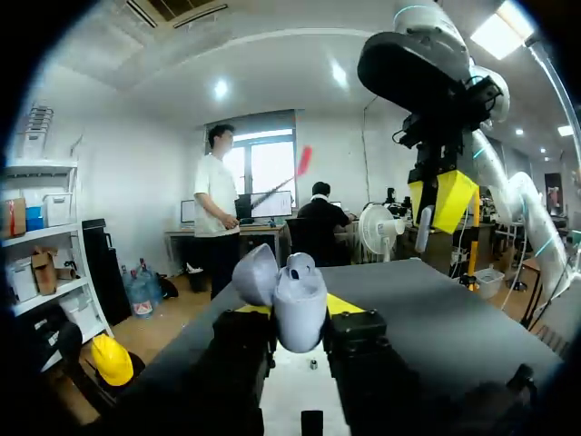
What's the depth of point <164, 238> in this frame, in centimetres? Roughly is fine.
228 cm.
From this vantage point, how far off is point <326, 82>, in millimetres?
2055 mm.
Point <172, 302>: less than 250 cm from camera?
Yes.
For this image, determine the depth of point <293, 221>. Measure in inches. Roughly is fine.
70 in.
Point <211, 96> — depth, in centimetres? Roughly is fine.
208 cm.
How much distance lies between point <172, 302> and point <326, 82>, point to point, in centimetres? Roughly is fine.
332 cm.
